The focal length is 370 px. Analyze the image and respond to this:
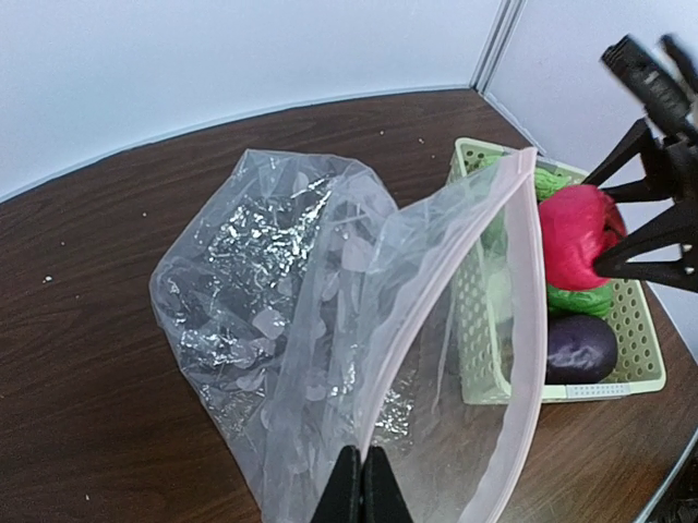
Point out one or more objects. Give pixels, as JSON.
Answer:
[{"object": "thin pinkish zipper strip", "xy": [533, 328]}]

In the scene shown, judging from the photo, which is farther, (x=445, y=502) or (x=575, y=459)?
(x=575, y=459)

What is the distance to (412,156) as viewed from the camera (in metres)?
0.487

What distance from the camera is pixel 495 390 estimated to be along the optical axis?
26.7 cm

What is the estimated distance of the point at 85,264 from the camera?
1.063 ft

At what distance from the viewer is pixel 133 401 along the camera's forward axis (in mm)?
266

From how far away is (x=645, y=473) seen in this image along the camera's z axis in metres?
0.287

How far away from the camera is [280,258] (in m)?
0.337

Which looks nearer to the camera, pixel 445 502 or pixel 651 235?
pixel 651 235

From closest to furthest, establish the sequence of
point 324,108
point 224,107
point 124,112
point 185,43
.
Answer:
point 185,43, point 124,112, point 224,107, point 324,108

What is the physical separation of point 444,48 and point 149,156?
524 millimetres

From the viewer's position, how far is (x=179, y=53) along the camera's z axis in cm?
38.0

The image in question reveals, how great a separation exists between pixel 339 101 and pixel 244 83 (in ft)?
0.499

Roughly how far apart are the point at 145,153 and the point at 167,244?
0.563 ft

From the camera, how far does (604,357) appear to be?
0.284m

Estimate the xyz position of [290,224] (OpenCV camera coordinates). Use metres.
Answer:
(-0.066, -0.046, 0.350)

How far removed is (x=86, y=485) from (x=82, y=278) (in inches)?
8.29

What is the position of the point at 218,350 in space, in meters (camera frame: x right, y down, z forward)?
(-0.119, 0.067, 0.294)
